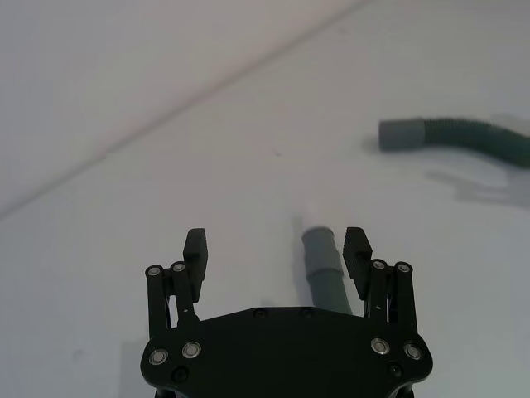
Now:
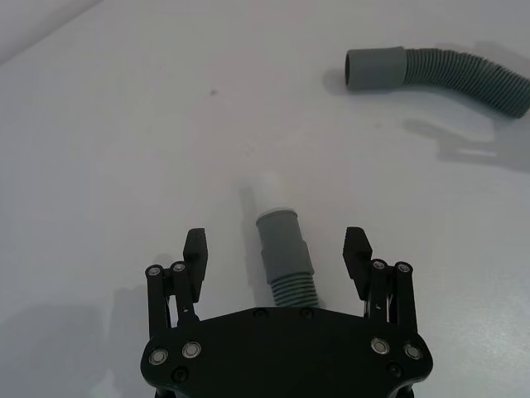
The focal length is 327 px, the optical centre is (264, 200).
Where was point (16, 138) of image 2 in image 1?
[156, 194]
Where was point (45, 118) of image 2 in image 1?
[176, 183]
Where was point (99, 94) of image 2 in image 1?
[212, 169]
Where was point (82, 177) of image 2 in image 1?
[194, 221]
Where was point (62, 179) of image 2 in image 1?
[181, 221]
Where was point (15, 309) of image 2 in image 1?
[138, 302]
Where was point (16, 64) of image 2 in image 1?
[164, 150]
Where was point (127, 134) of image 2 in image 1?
[227, 195]
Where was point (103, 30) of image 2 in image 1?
[221, 129]
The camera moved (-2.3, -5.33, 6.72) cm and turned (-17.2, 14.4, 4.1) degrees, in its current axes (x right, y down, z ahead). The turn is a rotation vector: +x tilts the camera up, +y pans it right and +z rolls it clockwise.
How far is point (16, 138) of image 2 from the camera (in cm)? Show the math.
Same point in image 1: (156, 194)
Lens distortion: small
Corrected for the turn = (156, 194) rotated by (17.2, -14.4, -4.1) degrees = (41, 97)
Disparity in y = 97 − 138 = -41 px
Pixels from centre = 97 − 200 = -103 px
Depth = (focal length × move down − pixels from centre × move ahead) / disparity = (327 × (-5.33) − (-103) × 6.72) / (-41) = (-1742.91 − (-692.16)) / (-41) = -1050.75 / (-41) = 25.6 cm
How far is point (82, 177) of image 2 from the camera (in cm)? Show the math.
Same point in image 1: (194, 221)
Lens distortion: small
Corrected for the turn = (194, 221) rotated by (17.2, -14.4, -4.1) degrees = (96, 127)
Disparity in y = 127 − 177 = -50 px
Pixels from centre = 127 − 200 = -73 px
Depth = (focal length × move down − pixels from centre × move ahead) / disparity = (327 × (-5.33) − (-73) × 6.72) / (-50) = (-1742.91 − (-490.56)) / (-50) = -1252.35 / (-50) = 25.0 cm
